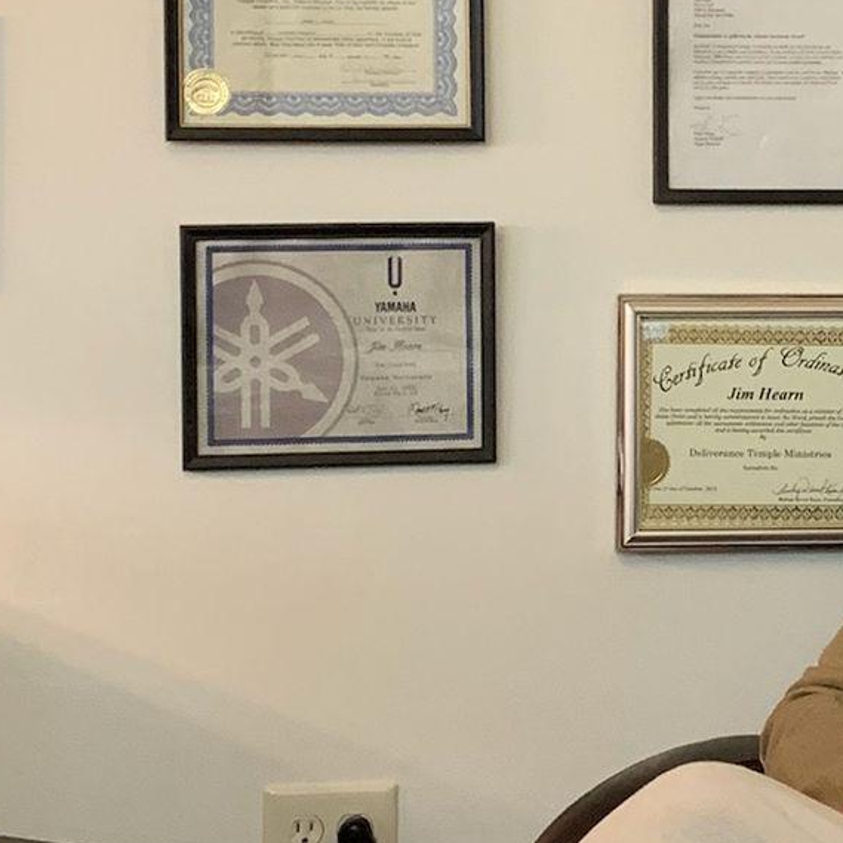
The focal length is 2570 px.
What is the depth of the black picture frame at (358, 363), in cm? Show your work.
Opposite edges: (180, 347), (497, 347)
Actual size ≈ 36.0 cm
Apparent size = 497 - 180 = 317 px
Distance = focal length × actual size / apparent size = 2570 × 36.0 / 317 = 291.9 cm
